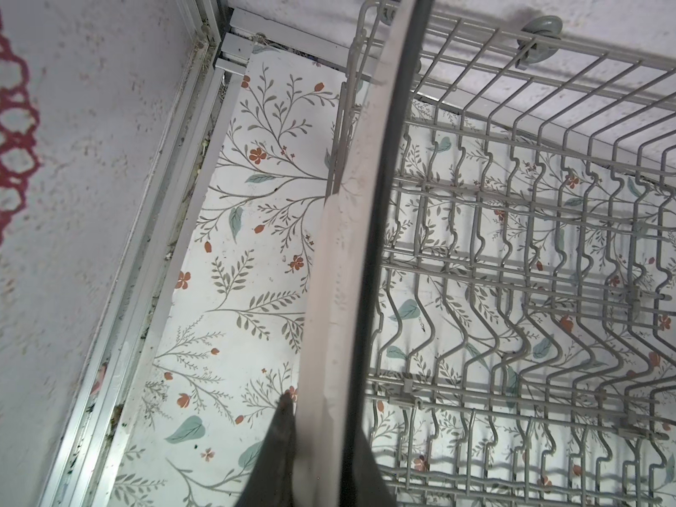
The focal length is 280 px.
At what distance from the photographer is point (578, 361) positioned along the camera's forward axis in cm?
31.2

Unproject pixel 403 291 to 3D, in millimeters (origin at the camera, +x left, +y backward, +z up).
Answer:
(-63, -286, -35)

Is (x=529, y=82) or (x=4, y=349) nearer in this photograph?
(x=4, y=349)

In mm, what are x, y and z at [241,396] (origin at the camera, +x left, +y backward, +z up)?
(89, -254, -122)

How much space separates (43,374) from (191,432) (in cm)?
13.5

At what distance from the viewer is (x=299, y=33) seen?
12.06 inches

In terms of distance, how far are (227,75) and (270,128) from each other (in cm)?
7.9

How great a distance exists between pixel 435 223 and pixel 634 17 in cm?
20.6

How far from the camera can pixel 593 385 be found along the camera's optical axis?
312 millimetres

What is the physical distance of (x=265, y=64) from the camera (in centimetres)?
28.3

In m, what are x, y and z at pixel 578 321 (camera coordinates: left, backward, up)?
(-0.244, -0.310, -0.065)

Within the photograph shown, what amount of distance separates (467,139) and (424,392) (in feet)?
0.810

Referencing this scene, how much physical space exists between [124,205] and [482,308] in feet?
1.228

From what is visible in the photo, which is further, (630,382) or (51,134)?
(630,382)

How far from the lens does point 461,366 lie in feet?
0.952

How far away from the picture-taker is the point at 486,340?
297 millimetres

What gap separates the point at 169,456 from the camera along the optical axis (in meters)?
0.239

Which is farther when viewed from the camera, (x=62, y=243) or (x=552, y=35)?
(x=552, y=35)

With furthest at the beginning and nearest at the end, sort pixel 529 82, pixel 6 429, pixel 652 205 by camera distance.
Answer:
pixel 652 205, pixel 529 82, pixel 6 429

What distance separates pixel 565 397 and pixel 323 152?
33.7 cm

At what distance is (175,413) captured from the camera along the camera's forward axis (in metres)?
0.243

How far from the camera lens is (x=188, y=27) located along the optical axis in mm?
292

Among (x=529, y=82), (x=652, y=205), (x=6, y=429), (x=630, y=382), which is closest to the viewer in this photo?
(x=6, y=429)
